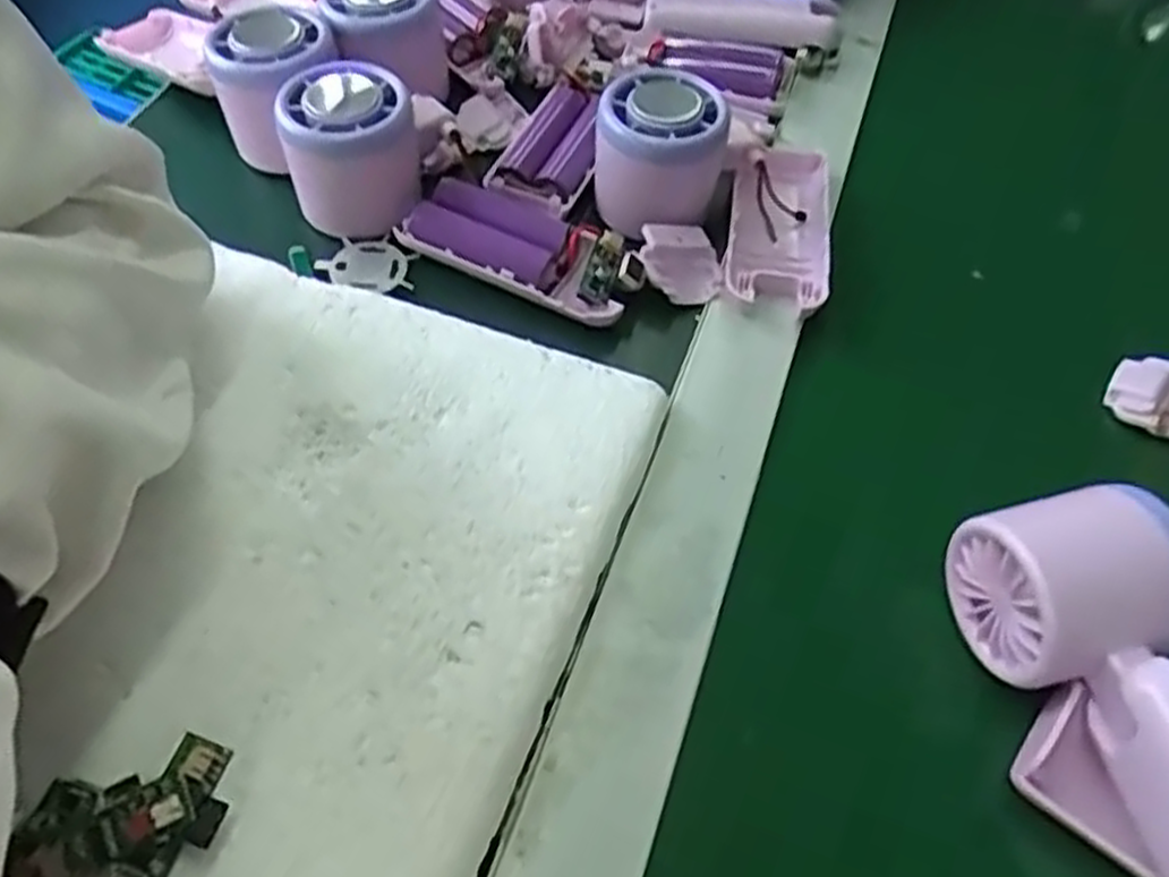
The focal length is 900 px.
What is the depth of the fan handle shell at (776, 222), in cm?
40.5
